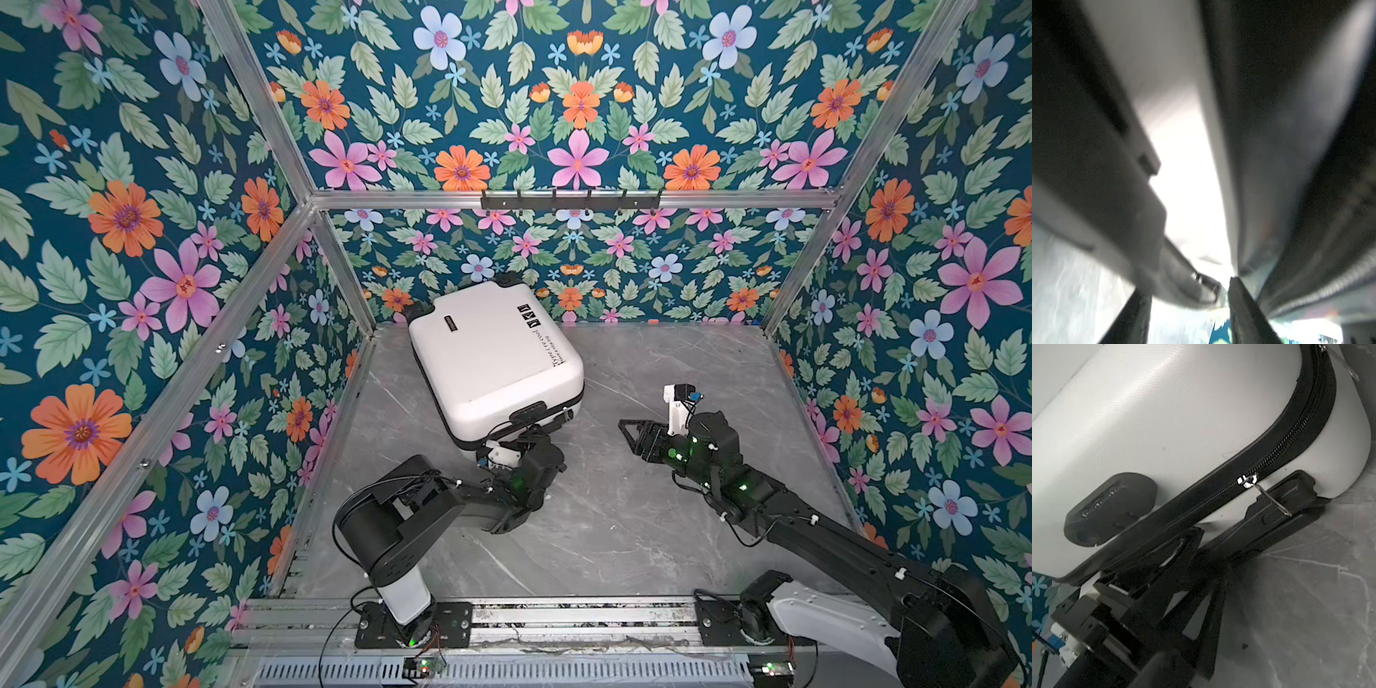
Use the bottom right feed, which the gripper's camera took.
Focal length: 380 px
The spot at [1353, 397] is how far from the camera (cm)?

25.5 cm.

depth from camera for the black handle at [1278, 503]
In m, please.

0.269 m.

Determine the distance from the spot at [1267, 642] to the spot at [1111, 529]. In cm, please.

16.2 cm.

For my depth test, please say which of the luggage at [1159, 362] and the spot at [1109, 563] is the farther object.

The spot at [1109, 563].

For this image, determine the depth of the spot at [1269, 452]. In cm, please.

22.0 cm.

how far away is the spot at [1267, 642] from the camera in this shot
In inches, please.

13.1 in.

